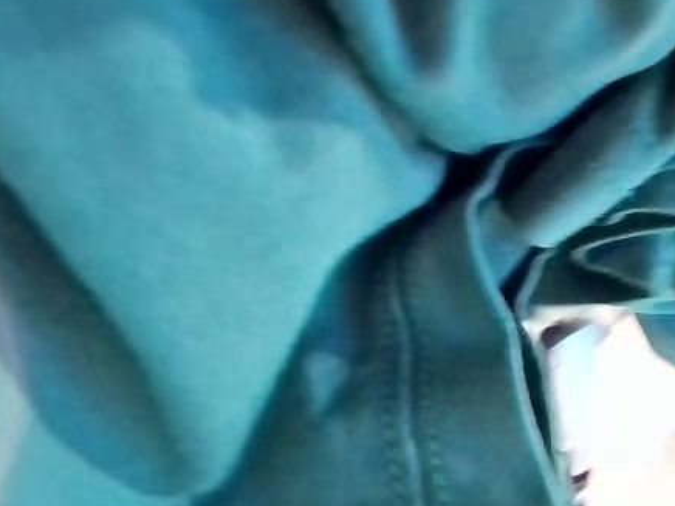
Are the camera and the point at (321,48) separated by more than 0.05 m?
Yes.
What is the depth value of the point at (253,246) (m)? Reply in plain English.
Estimated at 0.070 m.
How far apart, point to point, are the point at (367,503) and the point at (321,48) (m)? Reply in plain English.
Best guess: 0.069 m.
